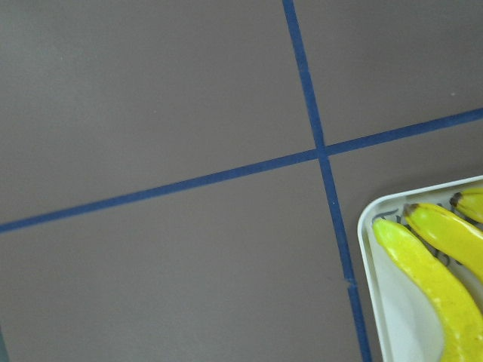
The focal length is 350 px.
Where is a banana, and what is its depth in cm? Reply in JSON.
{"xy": [443, 229], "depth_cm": 31.7}
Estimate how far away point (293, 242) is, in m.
0.365
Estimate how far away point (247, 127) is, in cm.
36.1
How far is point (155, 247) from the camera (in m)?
0.382
